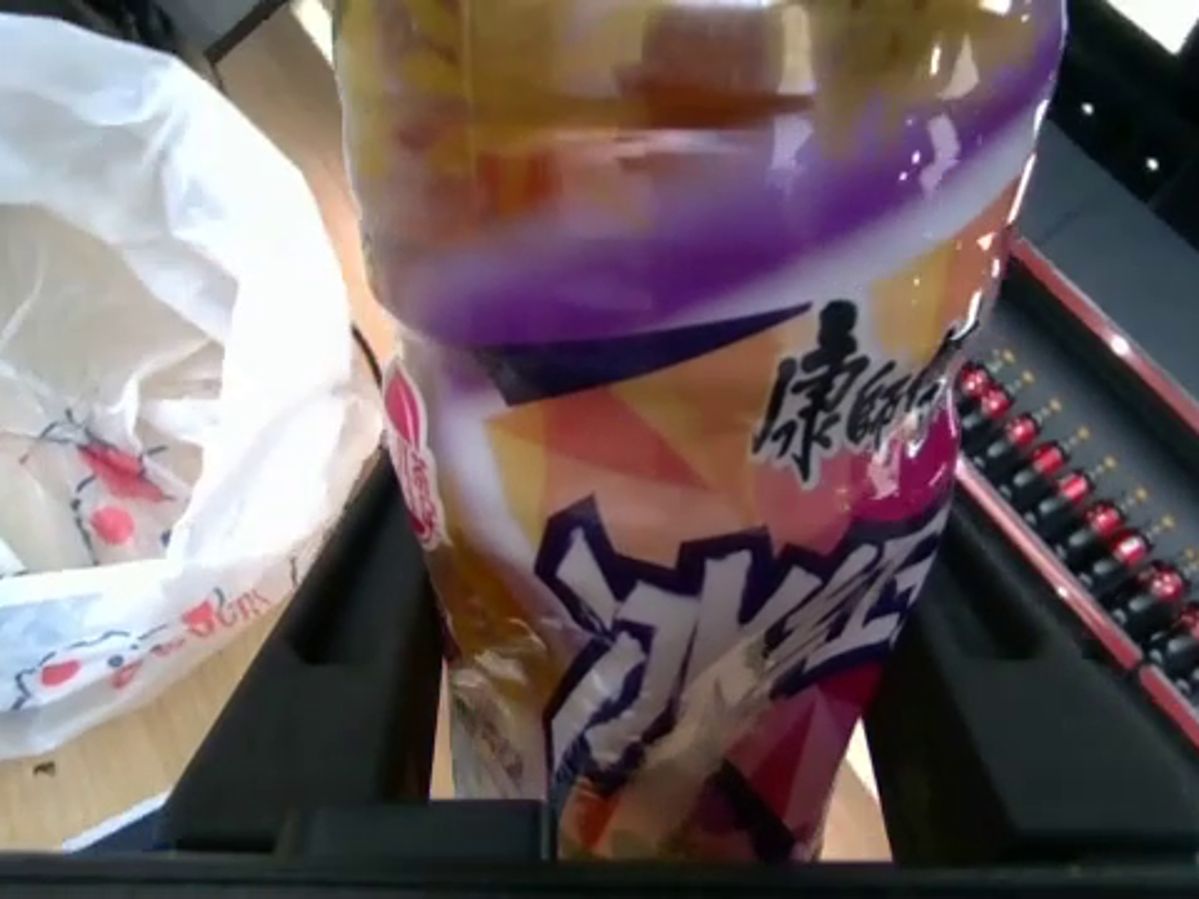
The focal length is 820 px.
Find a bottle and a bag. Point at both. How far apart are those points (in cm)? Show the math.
Bottle: at (1100, 523), depth ≈ 154.7 cm
Bag: at (78, 415), depth ≈ 37.7 cm
Difference across the image ≈ 124.2 cm
Depth difference = 154.7 - 37.7 = 117.0 cm
Straight-line distance = √(difference across the image² + depth difference²) = √(124.2² + 117.0²) = 170.6 cm
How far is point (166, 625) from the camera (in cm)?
28.4
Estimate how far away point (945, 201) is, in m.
0.06
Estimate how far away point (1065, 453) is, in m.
1.58
